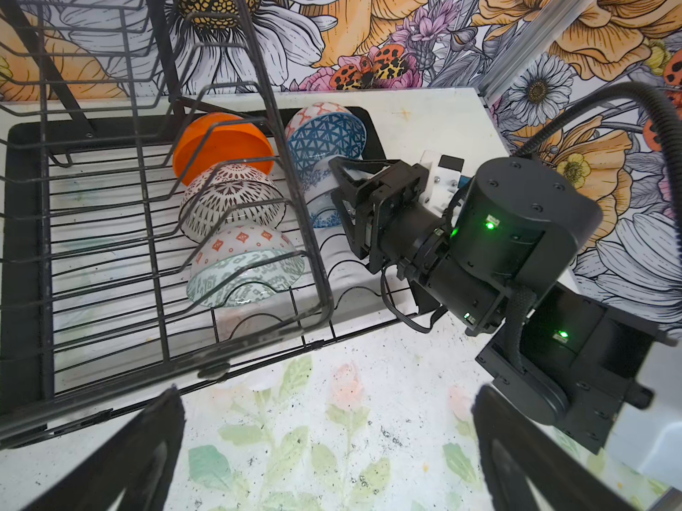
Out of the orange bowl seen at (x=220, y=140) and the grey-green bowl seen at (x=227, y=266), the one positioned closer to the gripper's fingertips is the grey-green bowl.
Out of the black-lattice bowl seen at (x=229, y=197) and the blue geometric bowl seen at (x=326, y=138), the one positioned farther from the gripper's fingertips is the blue geometric bowl.
